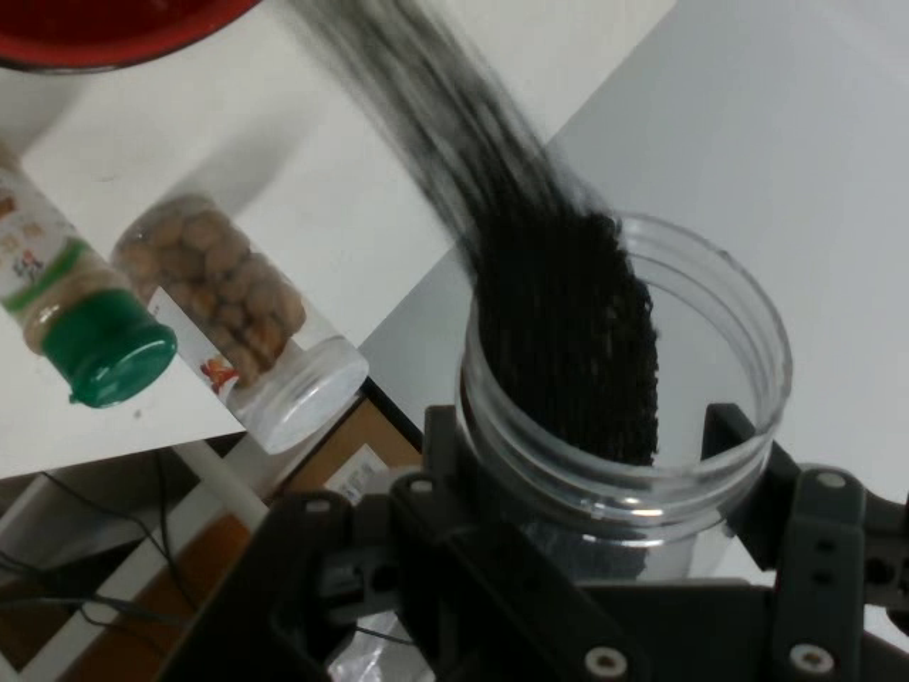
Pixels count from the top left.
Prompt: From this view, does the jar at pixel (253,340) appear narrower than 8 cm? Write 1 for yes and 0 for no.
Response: 1

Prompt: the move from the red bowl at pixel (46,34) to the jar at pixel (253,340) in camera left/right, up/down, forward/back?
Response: Right by 0.8 cm, down by 7.6 cm, forward by 18.2 cm.

